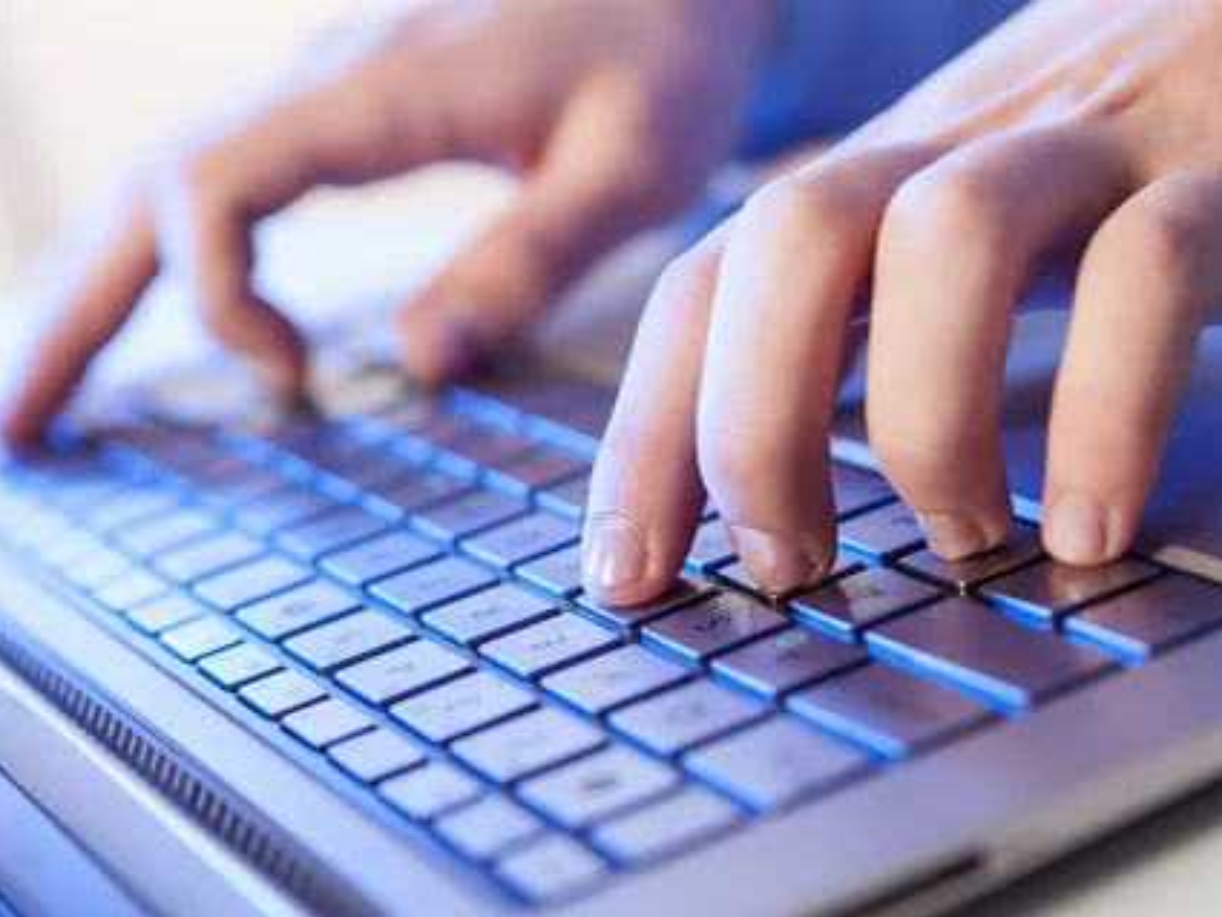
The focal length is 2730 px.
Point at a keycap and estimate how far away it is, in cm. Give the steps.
Location: (987, 653)
Endpoints: (869, 630), (1105, 671)
Size in the image = √((1105 − 869)² + (671 − 630)²) = 240 px
Physical size ≈ 3.6 cm
Distance = focal length × physical size / size in the image = 2730 × 3.6 / 240 = 41.0 cm
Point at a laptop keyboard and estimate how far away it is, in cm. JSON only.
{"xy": [510, 636], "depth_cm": 44.6}
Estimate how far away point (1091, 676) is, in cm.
40.1
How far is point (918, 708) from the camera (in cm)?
39.9
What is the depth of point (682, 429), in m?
0.47
